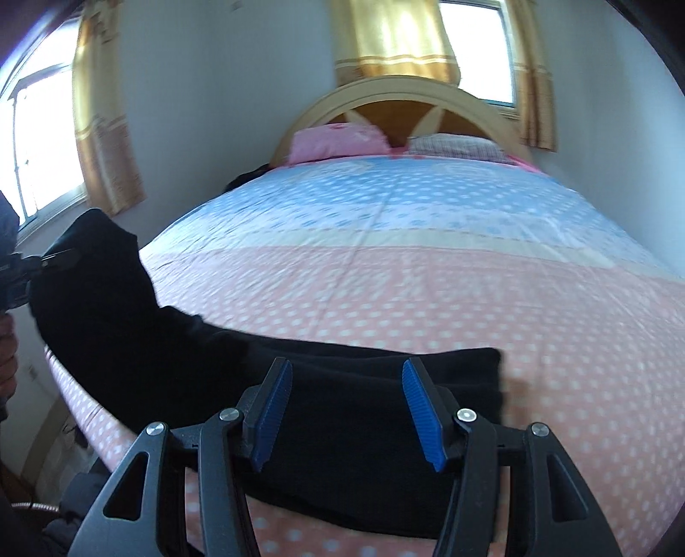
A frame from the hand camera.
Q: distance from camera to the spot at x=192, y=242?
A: 0.593 m.
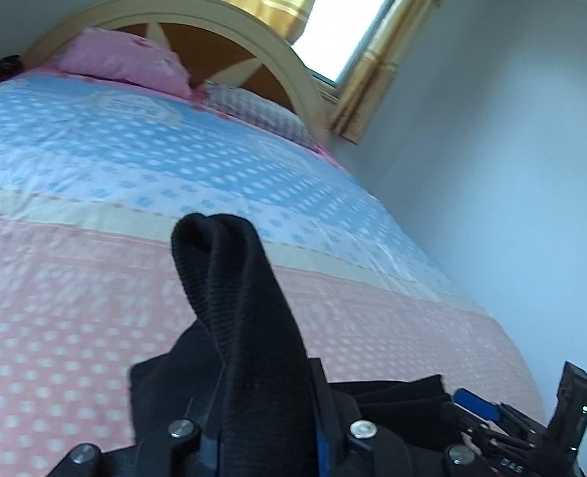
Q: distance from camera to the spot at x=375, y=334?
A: 0.478 m.
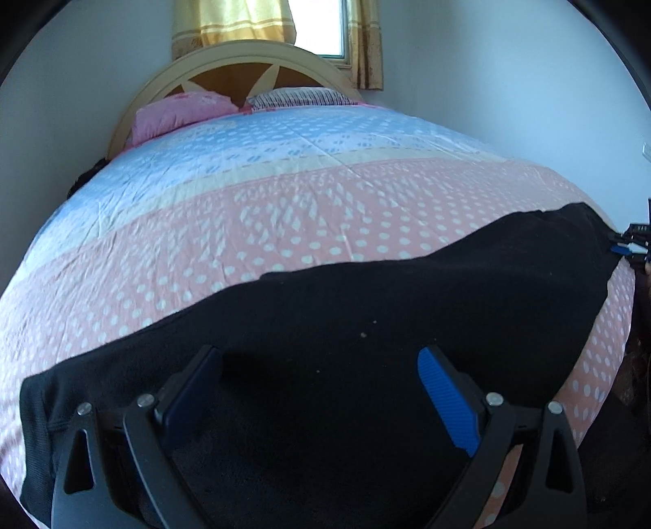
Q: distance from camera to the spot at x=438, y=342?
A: 0.117 m.
